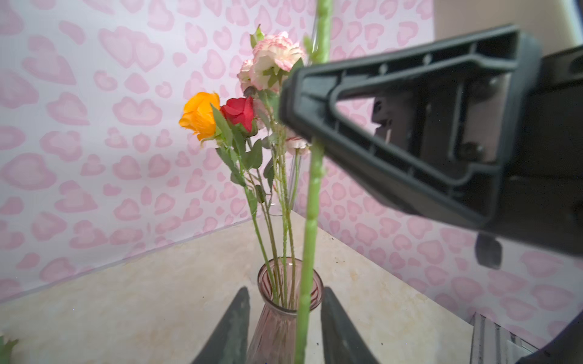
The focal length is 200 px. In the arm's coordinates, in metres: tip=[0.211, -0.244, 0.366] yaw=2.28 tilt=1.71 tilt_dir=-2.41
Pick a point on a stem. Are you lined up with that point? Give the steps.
Stem: at (311, 220)
Where the gripper would land if lowered vertically: (282, 299)
Error right in the image ≈ 0.005 m
Error up in the image ≈ 0.000 m
Image right, in the arm's axes = (cos(yaw), sin(yaw)) = (cos(2.28), sin(2.28)) = (-0.651, 0.759)
Image up, in the arm's axes = (-sin(yaw), cos(yaw)) = (-0.759, -0.651)
Move = error right × image right + error up × image up = 0.005 × (-0.651, 0.759) + 0.000 × (-0.759, -0.651) = (-0.003, 0.004) m
New position = tip + move = (0.211, -0.244) + (-0.003, 0.004) = (0.208, -0.240) m
Length of the move = √((-0.003)² + 0.004²) = 0.005 m
Lined up (within 0.02 m)? 0.005 < 0.02, so yes
